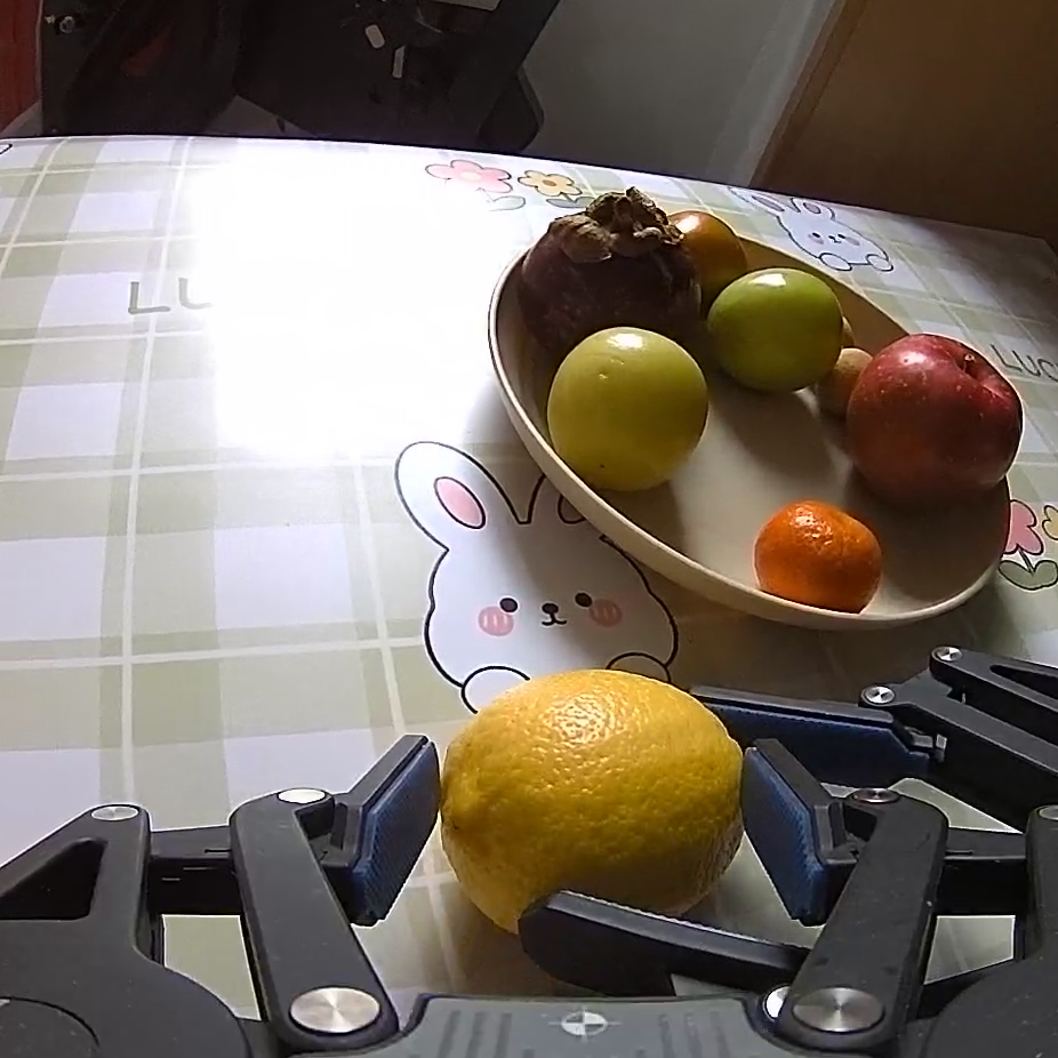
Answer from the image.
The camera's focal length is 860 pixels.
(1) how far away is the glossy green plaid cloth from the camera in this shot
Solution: 0.201 meters
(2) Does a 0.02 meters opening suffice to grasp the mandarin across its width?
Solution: no
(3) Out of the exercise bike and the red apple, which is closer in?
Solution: the red apple
